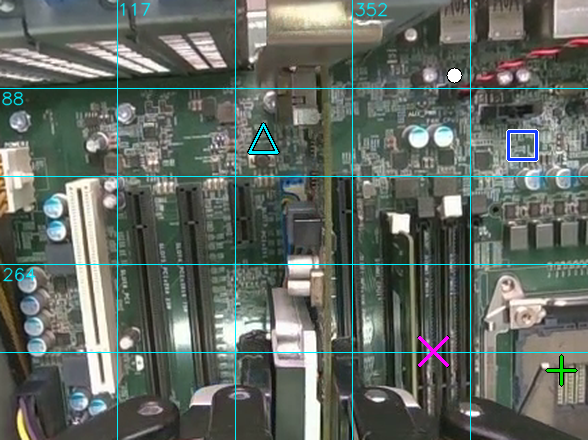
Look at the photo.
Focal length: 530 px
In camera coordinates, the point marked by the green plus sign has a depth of 23.6 cm.
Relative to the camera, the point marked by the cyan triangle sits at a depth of 21.0 cm.
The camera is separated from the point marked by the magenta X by 23.0 cm.
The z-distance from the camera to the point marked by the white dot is 21.1 cm.
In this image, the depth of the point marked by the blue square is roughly 21.8 cm.
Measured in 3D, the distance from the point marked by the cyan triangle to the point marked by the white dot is 8.0 cm.
